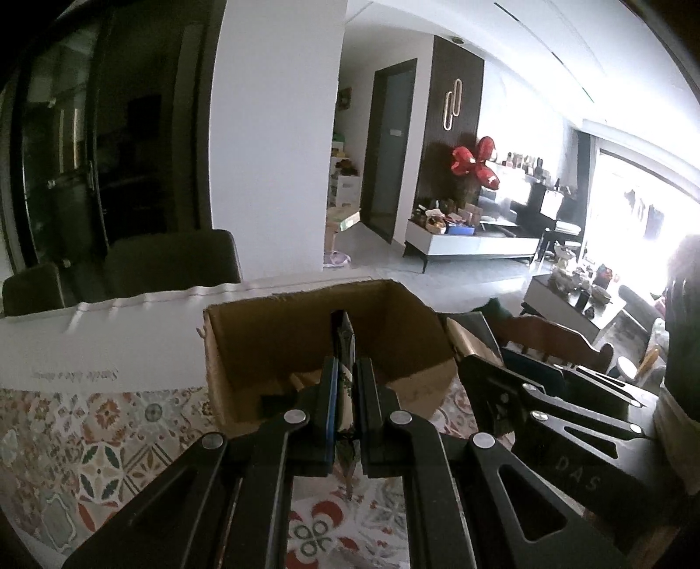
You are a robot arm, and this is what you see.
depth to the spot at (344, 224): 191.1 cm
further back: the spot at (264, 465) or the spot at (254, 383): The spot at (254, 383)
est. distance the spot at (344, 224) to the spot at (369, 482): 181.4 cm
